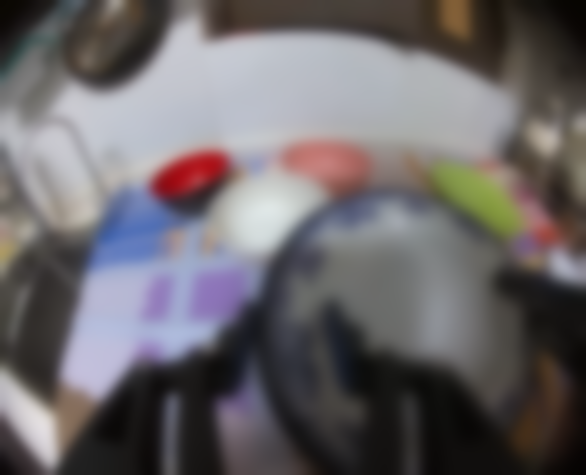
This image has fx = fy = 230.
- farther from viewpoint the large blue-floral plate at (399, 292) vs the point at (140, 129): the point at (140, 129)
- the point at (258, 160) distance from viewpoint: 15.0 in
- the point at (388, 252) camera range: 6.0 in
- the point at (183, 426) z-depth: 1.6 in
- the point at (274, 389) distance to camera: 3.6 in
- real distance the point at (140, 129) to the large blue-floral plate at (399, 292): 18.3 in
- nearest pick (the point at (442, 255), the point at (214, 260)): the point at (442, 255)
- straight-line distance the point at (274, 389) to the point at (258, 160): 14.6 in
